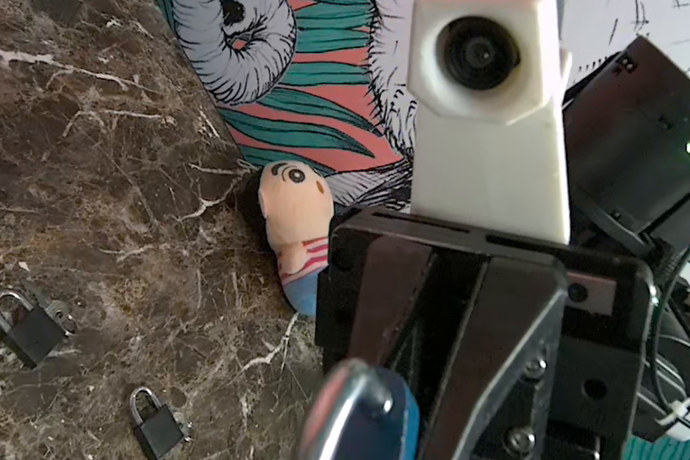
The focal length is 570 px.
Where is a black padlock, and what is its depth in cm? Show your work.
Location: (159, 433)
Edge pixels: (131, 394), (171, 450)
Apparent size = sqrt((171 - 131)^2 + (450 - 394)^2) = 69 px
Actual size: about 5.0 cm
Depth = focal length * actual size / apparent size = 570 * 5.0 / 69 = 41.3 cm
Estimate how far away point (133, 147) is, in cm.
58.0
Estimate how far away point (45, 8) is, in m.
0.575
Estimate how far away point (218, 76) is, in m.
0.838
